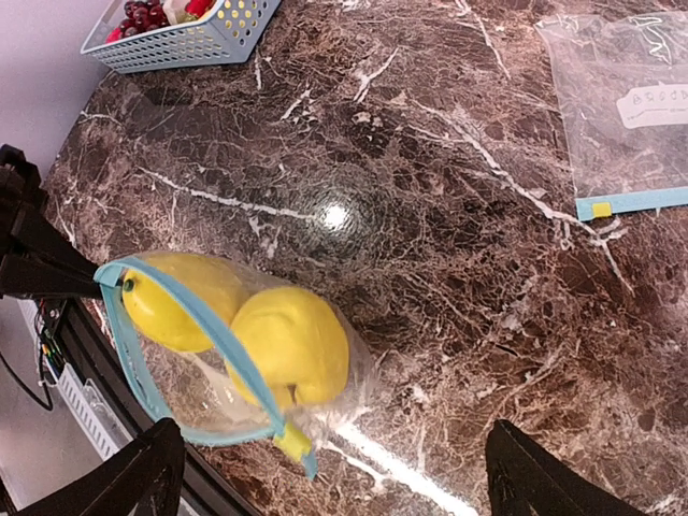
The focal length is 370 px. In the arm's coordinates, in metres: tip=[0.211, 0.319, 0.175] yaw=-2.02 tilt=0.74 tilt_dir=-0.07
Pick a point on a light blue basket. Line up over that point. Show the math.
Light blue basket: pixel (223, 38)
Spot straight below the gripper: (412, 384)
Error right in the image: about -0.154 m
Error up in the image: about 0.321 m
Image right, in the arm's axes = (cos(yaw), sin(yaw)) = (cos(-2.02), sin(-2.02)) = (-0.434, -0.901)
Image up, in the arm's axes = (-sin(yaw), cos(yaw)) = (0.901, -0.434)
Move = error right * image right + error up * image up = -0.154 * (-0.434, -0.901) + 0.321 * (0.901, -0.434) = (0.356, -0.001) m
Goal = tip + move = (0.211, 0.319) + (0.356, -0.001) = (0.567, 0.318) m
Length of the move = sqrt(0.356^2 + (-0.001)^2) = 0.356 m
Lined up already (within 0.02 m)? 0.356 >= 0.02, so no
